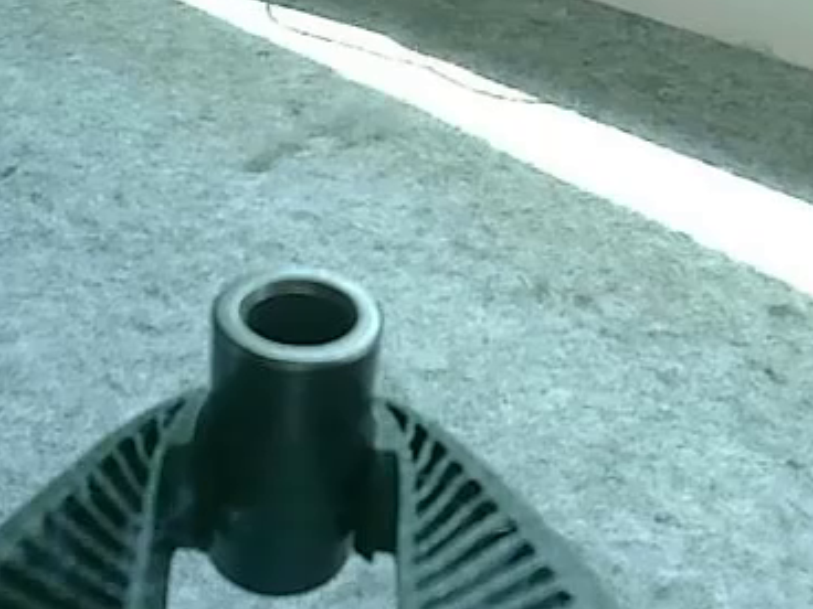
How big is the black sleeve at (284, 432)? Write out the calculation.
Actual size ≈ 3.9 cm
Edges: (262, 592), (307, 273)
Size in pixels = √((307 − 262)² + (592 − 273)²) = 322 px
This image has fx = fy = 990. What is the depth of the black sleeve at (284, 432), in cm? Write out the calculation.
Distance from the camera = focal length × actual size ÷ size in pixels = 990 × 3.9 ÷ 322 = 12.0 cm
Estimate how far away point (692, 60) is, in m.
0.47
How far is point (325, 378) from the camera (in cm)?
10.8
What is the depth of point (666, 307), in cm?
32.5
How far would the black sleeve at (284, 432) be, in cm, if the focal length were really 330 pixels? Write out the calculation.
Distance from the camera = focal length × actual size ÷ size in pixels = 330 × 3.9 ÷ 322 = 4.0 cm
